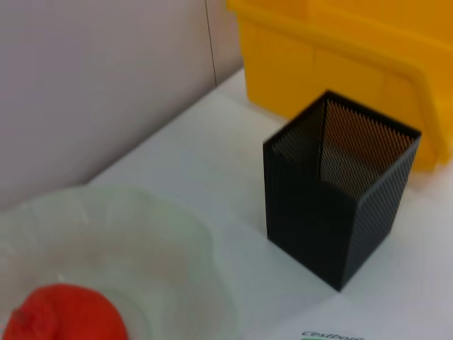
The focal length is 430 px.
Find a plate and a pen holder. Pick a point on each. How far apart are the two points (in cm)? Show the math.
Plate: at (127, 234), depth: about 34.0 cm
Pen holder: at (336, 192), depth: about 25.0 cm
Difference in the image plane: about 14.5 cm
Depth difference = 34.0 - 25.0 = 9.0 cm
Total distance = sqrt(difference in the image plane^2 + depth difference^2) = sqrt(14.5^2 + 9.0^2) = 17.1 cm
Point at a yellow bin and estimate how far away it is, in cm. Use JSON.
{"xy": [340, 64], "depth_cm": 34.5}
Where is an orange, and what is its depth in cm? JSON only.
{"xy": [64, 314], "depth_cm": 27.0}
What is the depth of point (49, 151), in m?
0.387
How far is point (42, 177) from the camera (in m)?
0.395
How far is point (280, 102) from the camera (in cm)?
43.3
